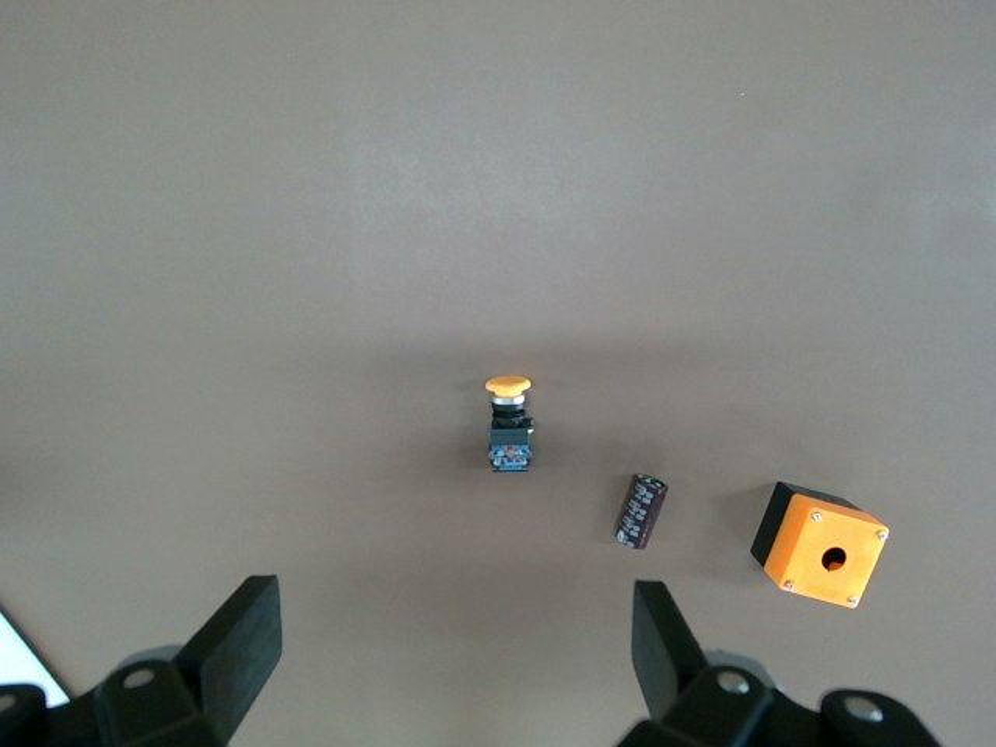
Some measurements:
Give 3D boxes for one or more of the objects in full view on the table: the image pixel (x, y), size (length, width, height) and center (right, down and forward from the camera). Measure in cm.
- yellow push button switch: [811, 543]; [8.2, 7.8, 6.3]; [27.7, 14.3, 52.4] cm
- black cylindrical capacitor: [645, 497]; [6.4, 2.9, 2.8]; [12.7, 12.2, 54.0] cm

